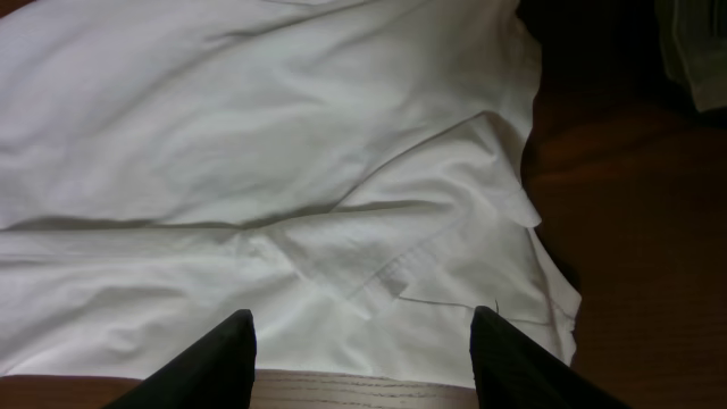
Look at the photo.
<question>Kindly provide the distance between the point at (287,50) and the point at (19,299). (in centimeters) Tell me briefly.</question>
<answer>Estimated: 30.7 cm.</answer>
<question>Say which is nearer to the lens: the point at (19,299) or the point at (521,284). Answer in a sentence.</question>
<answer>That would be the point at (521,284).</answer>
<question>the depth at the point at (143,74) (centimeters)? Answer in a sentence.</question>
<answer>I'd estimate 26.5 cm.</answer>
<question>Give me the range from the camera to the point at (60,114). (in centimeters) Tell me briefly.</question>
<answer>Approximately 28.3 cm.</answer>
